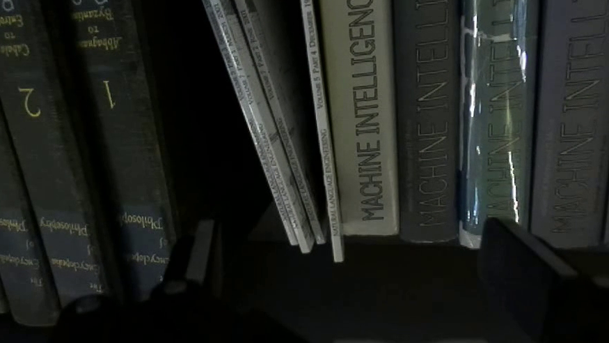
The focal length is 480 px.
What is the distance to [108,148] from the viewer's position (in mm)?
268

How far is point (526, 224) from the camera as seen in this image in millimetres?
326

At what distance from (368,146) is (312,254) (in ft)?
0.742

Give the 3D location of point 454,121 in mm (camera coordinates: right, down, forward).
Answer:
(93, -31, 308)

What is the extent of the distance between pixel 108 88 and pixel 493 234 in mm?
203

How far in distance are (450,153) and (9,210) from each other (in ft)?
0.927

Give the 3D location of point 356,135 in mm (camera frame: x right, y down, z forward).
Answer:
(34, -24, 319)

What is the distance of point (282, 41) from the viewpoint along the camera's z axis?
0.315m

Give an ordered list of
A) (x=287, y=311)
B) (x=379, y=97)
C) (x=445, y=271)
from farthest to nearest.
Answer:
(x=445, y=271) > (x=287, y=311) > (x=379, y=97)

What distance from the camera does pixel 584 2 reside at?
0.274 m

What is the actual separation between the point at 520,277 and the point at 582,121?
0.647ft

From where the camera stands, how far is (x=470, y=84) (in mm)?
296

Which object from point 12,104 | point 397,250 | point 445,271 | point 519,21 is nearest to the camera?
point 12,104

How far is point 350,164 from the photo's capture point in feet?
1.077

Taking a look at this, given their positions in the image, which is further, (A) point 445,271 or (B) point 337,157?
(A) point 445,271

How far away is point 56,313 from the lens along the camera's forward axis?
31.0 centimetres

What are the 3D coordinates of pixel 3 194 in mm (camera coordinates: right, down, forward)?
(-188, 15, 281)

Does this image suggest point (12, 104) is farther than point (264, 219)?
No

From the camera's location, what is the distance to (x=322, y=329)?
1.351 ft

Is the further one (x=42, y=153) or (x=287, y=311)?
(x=287, y=311)

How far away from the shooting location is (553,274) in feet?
0.415

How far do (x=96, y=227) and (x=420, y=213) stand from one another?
213 mm

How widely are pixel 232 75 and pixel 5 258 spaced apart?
0.648 ft
